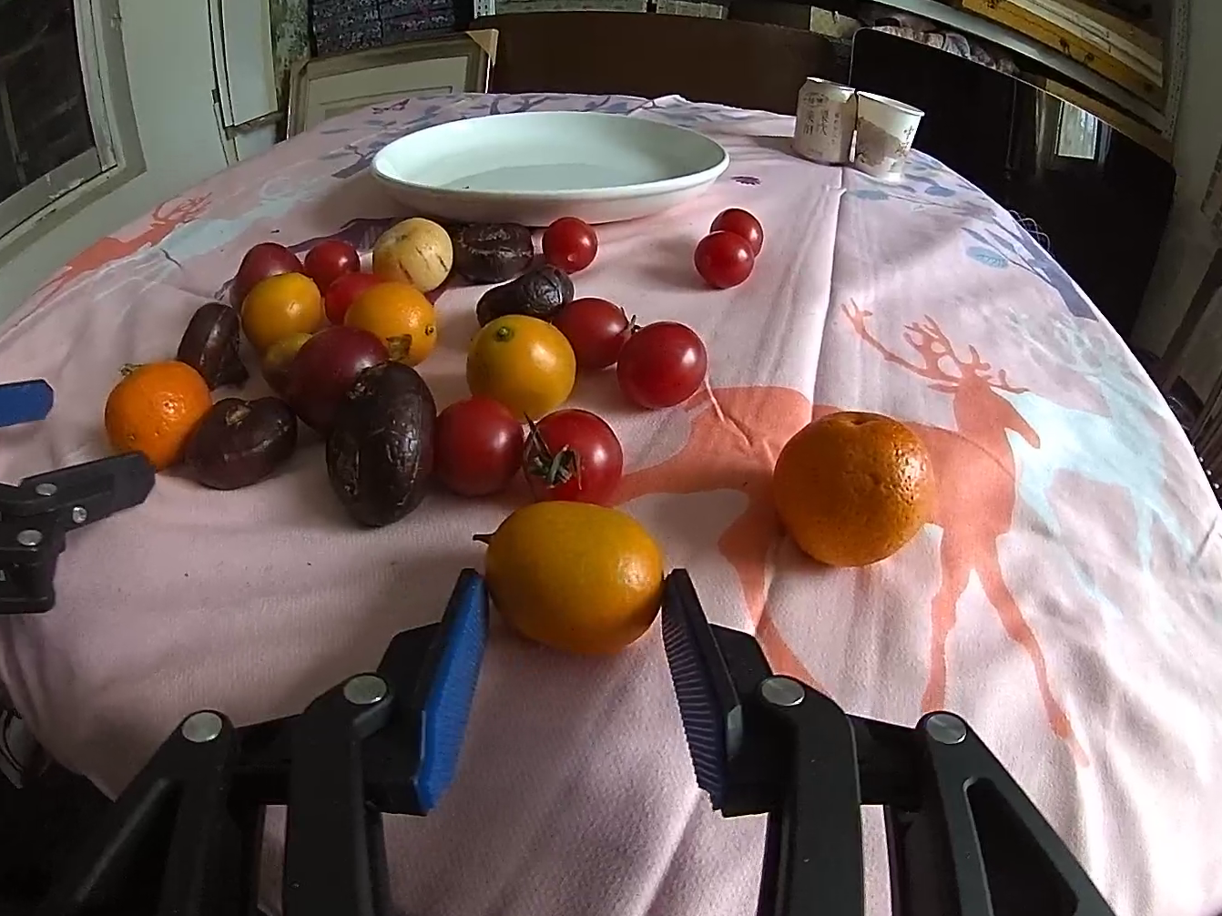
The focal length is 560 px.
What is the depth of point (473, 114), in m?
0.62
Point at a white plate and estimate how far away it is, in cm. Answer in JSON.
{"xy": [555, 175], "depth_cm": 39.5}
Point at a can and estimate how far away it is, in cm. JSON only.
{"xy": [824, 120], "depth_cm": 46.7}
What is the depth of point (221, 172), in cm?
49.0
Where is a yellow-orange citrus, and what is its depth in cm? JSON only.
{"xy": [575, 575], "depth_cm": 11.1}
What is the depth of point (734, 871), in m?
0.08
